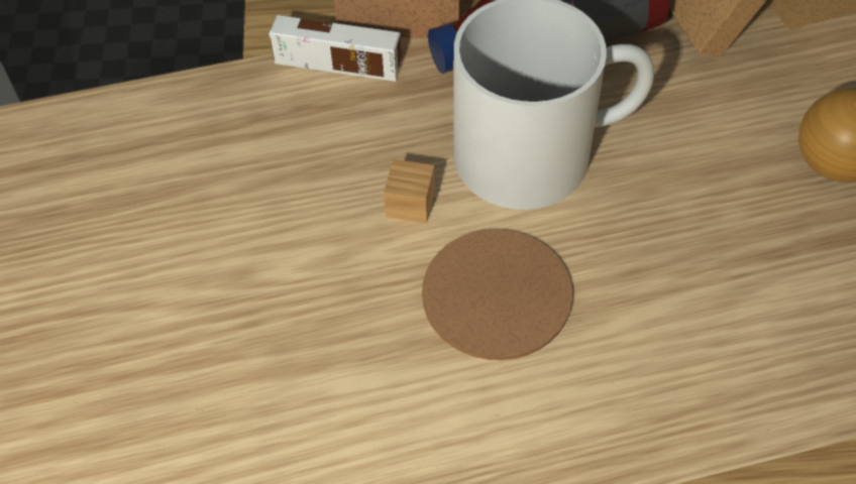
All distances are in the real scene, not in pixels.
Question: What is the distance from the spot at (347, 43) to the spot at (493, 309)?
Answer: ~20.8 centimeters

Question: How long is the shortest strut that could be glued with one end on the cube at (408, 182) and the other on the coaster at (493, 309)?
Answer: ~2.2 centimeters

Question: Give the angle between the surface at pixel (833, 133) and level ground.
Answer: ~50 deg

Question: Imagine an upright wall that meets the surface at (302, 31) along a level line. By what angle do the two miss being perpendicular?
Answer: ~1 deg

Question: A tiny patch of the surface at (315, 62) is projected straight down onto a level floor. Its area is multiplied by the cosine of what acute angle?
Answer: ~90 deg

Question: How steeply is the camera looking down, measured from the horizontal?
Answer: ~56 deg

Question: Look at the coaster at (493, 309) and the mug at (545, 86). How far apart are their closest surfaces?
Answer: ~1.9 centimeters

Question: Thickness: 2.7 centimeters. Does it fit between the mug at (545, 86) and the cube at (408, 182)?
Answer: no

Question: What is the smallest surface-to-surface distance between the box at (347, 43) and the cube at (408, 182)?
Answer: ~8.6 centimeters

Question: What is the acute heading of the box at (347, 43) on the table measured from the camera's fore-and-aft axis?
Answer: ~77 deg

